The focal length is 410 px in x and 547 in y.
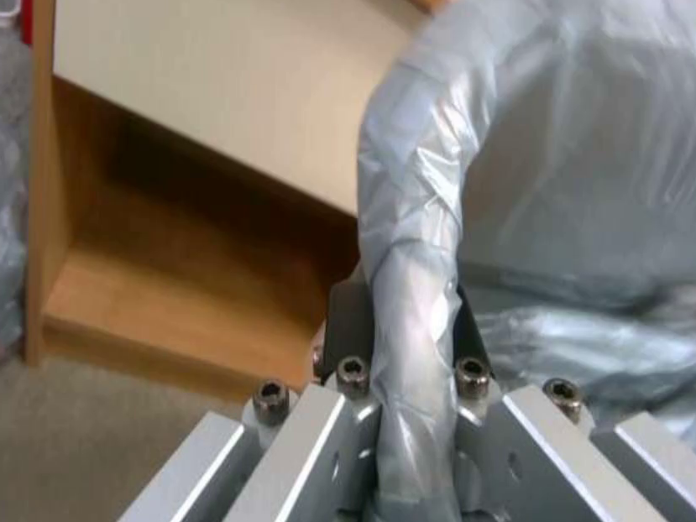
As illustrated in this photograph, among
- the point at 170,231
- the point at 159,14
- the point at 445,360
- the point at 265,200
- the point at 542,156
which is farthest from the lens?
the point at 265,200

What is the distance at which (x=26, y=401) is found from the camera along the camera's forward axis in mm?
420

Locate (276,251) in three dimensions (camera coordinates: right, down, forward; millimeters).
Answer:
(-110, -11, 637)

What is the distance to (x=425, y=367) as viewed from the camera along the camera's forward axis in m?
0.095

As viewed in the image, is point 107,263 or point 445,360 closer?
point 445,360

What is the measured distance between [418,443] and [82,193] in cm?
48.7

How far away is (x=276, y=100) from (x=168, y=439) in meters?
0.322

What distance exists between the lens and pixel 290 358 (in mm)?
535

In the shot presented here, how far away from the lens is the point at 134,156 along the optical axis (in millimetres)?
595

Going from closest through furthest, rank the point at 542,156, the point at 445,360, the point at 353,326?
the point at 445,360, the point at 353,326, the point at 542,156

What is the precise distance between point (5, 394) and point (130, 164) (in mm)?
267

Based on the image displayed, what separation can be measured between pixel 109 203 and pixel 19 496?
0.264 meters

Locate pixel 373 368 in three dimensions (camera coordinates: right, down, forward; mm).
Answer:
(6, 20, 103)

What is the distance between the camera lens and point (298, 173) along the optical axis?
0.361 m

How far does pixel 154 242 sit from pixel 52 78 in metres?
0.246

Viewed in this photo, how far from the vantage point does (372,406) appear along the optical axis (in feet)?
0.317

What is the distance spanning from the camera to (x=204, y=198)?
620 millimetres

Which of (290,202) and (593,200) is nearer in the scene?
(593,200)

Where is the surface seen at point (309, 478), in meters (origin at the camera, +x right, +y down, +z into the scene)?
(-0.007, 0.030, 0.074)

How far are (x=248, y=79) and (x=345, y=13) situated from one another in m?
0.081

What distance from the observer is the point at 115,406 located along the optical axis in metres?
0.459

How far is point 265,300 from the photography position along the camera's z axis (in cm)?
56.9

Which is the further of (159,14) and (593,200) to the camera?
(159,14)
